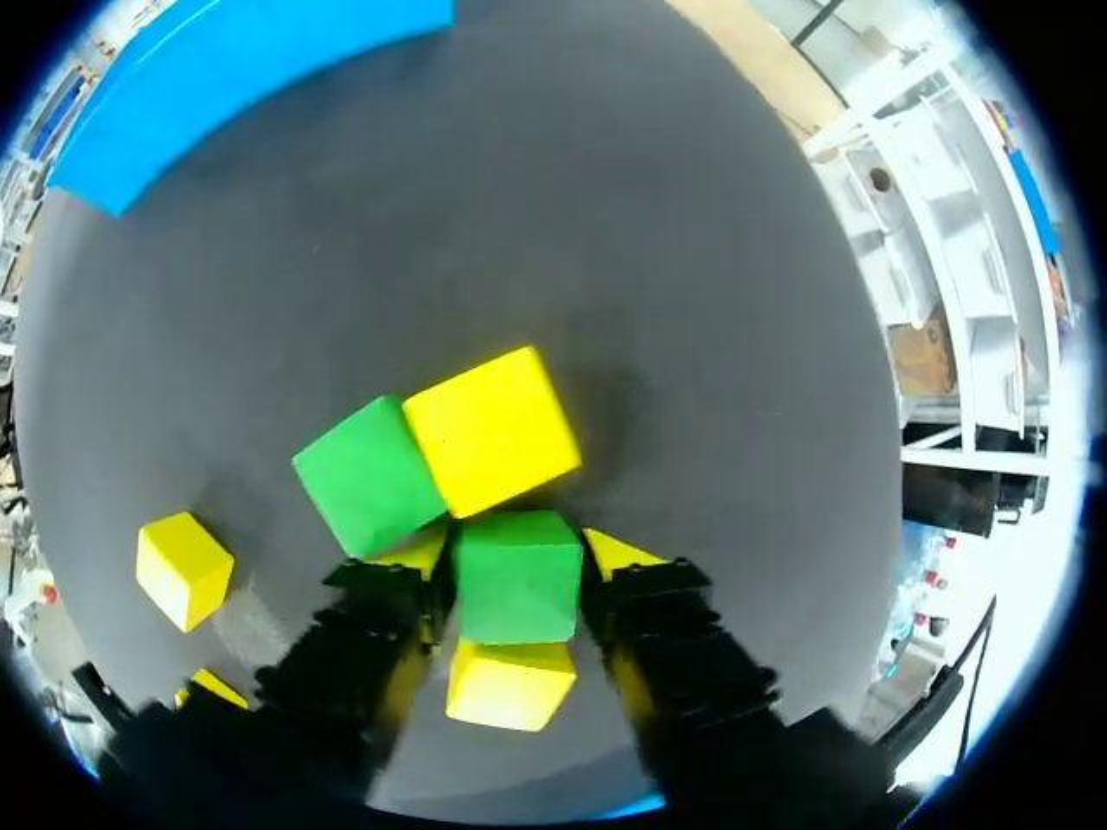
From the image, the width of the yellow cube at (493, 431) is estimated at 0.03 meters.
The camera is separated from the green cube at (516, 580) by 0.08 meters.
